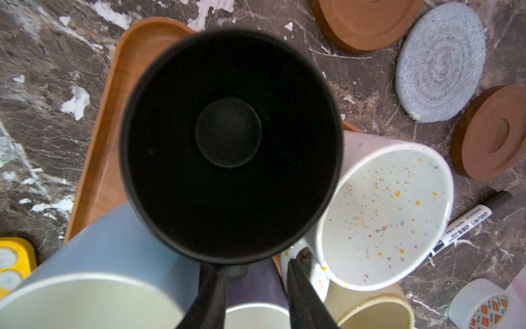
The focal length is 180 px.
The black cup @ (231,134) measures 8.5 cm across.
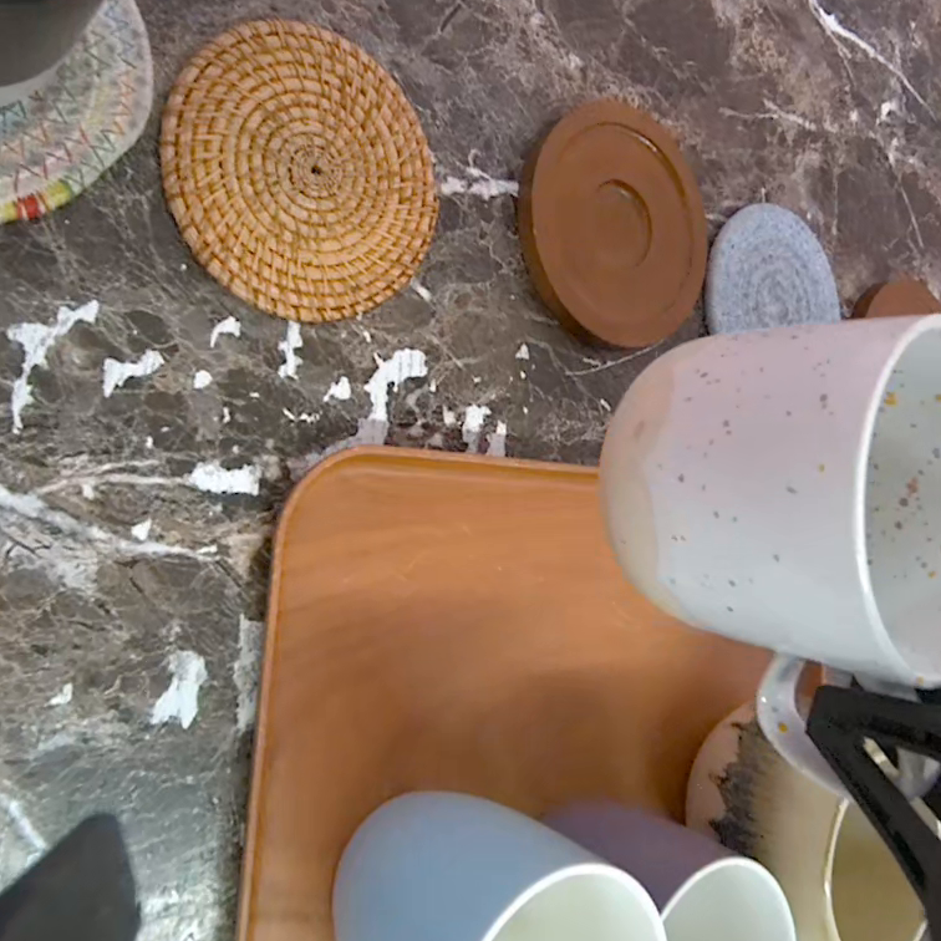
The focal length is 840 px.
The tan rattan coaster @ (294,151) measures 10.3 cm across.
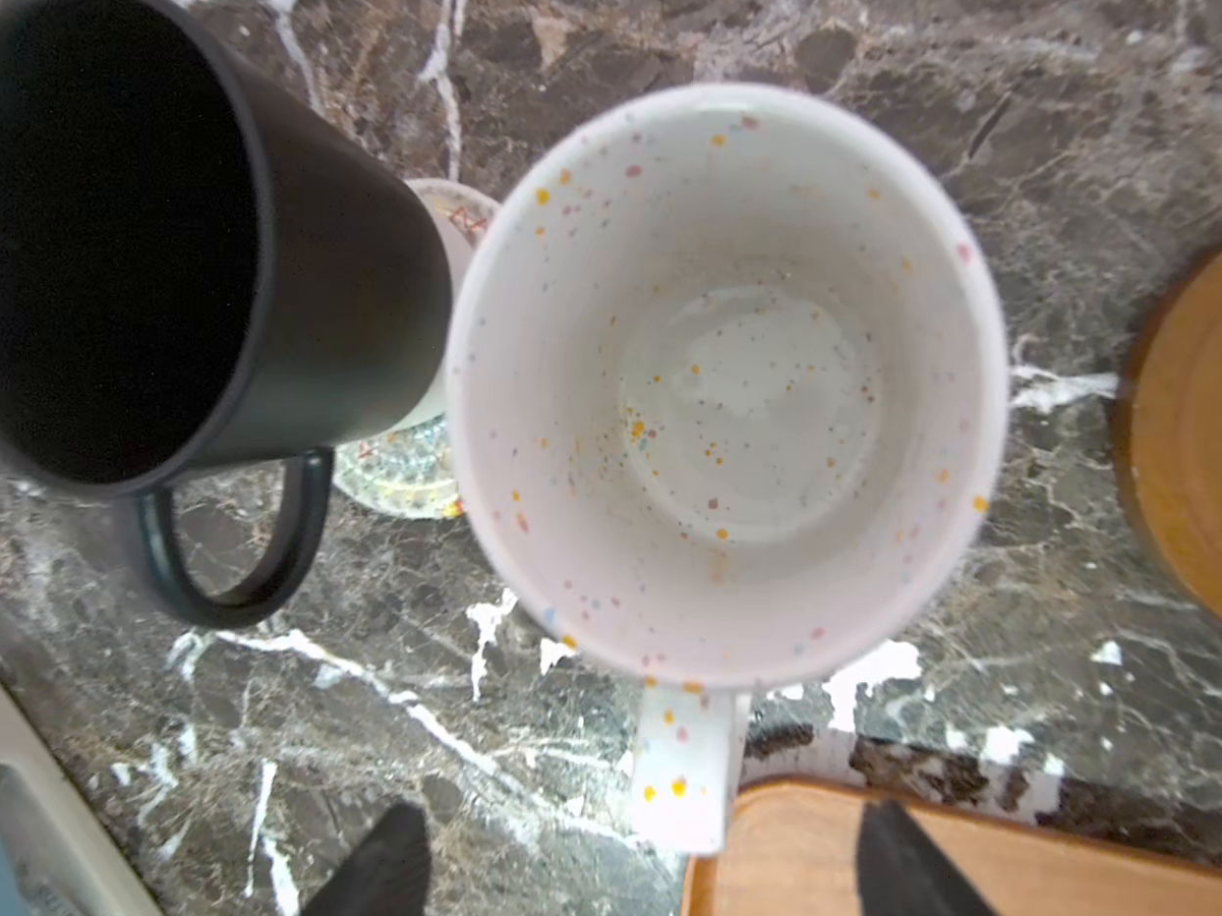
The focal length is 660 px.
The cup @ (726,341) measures 8.9 cm across.
